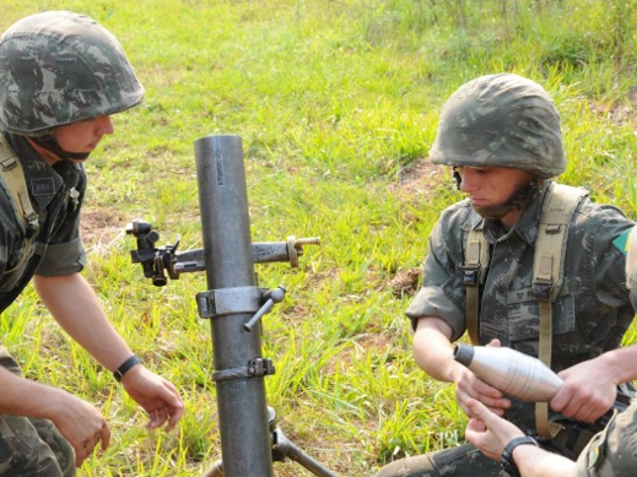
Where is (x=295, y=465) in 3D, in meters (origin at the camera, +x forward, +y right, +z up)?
(4.05, -0.11, -1.04)

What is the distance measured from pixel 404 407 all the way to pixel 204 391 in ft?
3.51

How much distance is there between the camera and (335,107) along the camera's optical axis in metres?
8.04

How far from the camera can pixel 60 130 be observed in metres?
2.82

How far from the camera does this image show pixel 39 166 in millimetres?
2817

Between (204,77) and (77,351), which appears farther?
(204,77)

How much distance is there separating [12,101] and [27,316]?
7.98 ft

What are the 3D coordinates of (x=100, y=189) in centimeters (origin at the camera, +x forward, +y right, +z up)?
(725, -180, 41)

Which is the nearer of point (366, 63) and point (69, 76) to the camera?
point (69, 76)

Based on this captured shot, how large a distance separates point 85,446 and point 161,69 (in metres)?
8.63

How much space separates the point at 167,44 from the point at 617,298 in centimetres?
968

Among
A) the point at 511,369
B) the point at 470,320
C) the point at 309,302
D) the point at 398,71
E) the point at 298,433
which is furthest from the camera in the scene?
the point at 398,71

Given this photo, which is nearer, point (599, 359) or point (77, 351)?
point (599, 359)

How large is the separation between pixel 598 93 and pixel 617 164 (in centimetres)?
122

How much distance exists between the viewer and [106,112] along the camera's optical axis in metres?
2.81

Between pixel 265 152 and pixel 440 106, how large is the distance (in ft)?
5.15

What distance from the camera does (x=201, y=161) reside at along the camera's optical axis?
2.58 meters

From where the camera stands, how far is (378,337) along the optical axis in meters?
4.95

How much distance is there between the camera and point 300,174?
708 centimetres

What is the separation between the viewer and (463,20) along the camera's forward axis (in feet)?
30.1

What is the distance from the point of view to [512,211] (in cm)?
316

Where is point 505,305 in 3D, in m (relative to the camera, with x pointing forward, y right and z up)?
(3.15, 0.66, -0.24)

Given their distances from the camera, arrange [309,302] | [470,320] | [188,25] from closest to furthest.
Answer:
1. [470,320]
2. [309,302]
3. [188,25]
